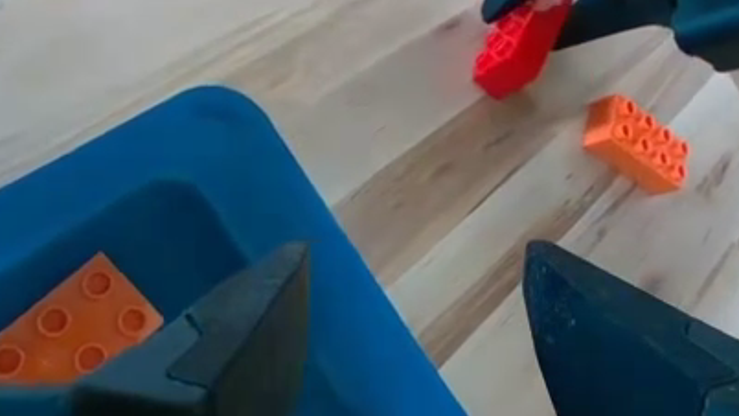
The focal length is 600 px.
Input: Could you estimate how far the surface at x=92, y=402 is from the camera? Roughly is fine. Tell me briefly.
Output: The surface at x=92, y=402 sits about 4 cm away.
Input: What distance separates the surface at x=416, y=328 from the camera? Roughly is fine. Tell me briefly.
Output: Roughly 27 cm from the viewpoint.
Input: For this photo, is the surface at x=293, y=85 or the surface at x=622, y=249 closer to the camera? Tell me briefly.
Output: The surface at x=293, y=85 sits closer.
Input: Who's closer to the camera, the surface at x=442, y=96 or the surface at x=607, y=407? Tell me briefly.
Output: Closer: the surface at x=607, y=407
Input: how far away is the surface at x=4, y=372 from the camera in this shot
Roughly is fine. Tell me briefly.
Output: Somewhere near 18 cm.
